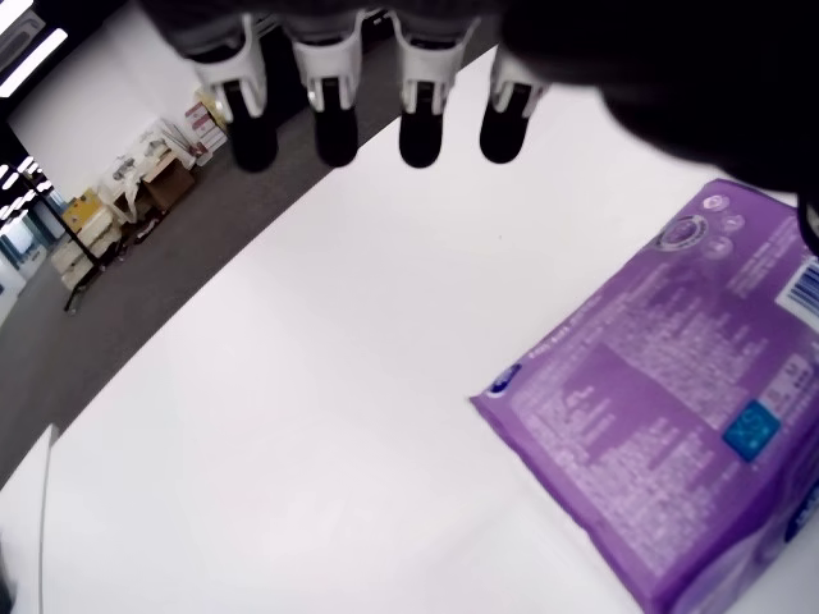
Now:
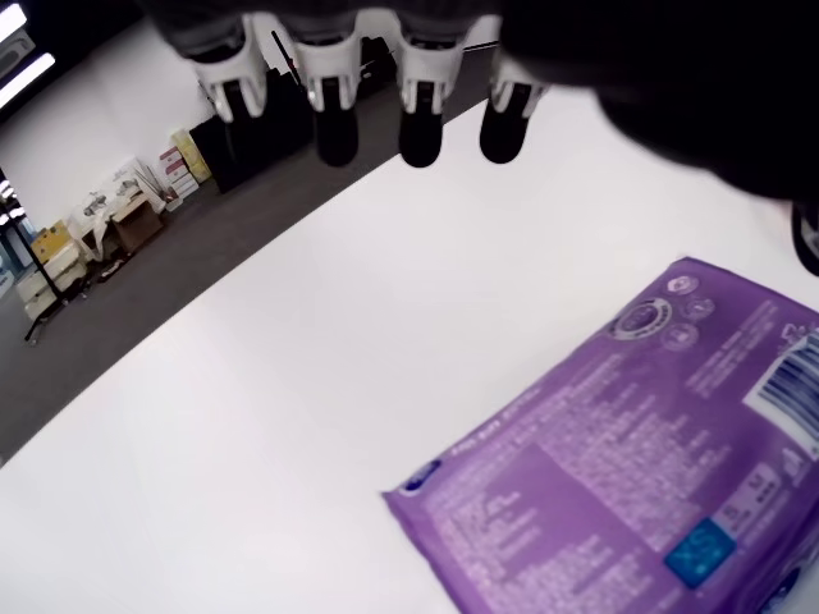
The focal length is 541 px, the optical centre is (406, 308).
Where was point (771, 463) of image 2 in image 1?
[802, 354]
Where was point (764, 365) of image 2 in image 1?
[791, 271]
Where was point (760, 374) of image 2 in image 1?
[788, 278]
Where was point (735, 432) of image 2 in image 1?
[770, 328]
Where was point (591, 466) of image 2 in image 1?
[653, 359]
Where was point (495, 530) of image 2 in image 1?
[576, 419]
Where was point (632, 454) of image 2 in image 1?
[686, 347]
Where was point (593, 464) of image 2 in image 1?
[654, 358]
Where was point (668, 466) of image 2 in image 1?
[717, 356]
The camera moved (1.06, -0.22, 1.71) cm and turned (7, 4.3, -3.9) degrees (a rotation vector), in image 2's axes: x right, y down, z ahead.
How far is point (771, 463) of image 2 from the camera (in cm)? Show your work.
Match in image 1: (802, 354)
Lens distortion: too large to triangulate
Depth ~ 8.1 cm
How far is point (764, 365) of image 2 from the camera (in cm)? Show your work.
Match in image 1: (791, 271)
Lens distortion: too large to triangulate
Depth ~ 9.8 cm
